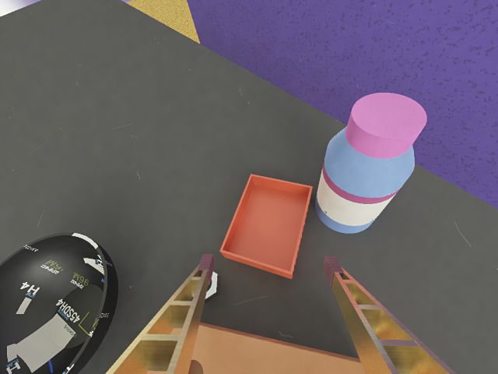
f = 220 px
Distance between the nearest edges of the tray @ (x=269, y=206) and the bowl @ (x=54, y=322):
6.7 cm
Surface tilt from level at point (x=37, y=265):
61°
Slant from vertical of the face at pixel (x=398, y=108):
90°
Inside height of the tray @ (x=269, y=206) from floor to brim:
1.4 cm
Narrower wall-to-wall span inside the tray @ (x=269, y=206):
4.8 cm
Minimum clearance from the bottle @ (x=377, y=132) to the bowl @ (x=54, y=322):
14.2 cm
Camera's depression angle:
57°
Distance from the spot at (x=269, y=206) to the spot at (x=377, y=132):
10.4 cm
